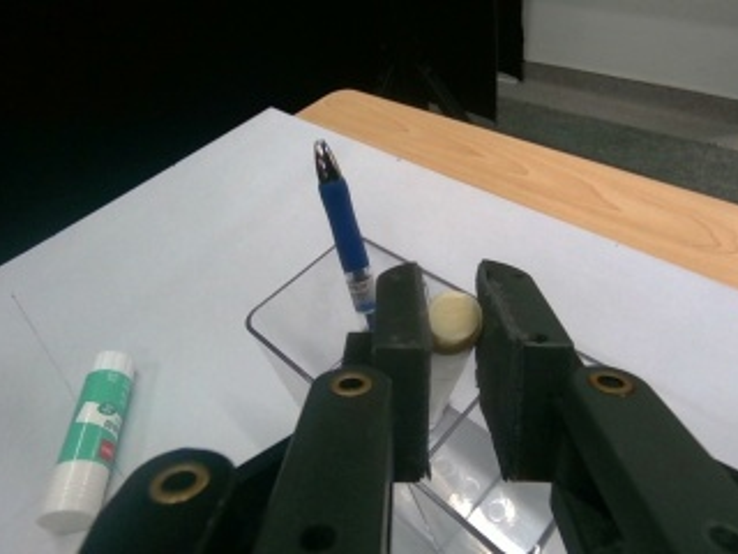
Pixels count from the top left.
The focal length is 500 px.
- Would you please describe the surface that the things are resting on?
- They are resting on a white sheet that covers much of a light wooden table.
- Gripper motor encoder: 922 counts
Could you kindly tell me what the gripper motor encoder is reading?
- The gripper motor encoder is reading 922 counts.
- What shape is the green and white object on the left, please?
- A cylinder.
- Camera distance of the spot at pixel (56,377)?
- 34.2 cm
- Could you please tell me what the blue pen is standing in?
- A clear plastic container.
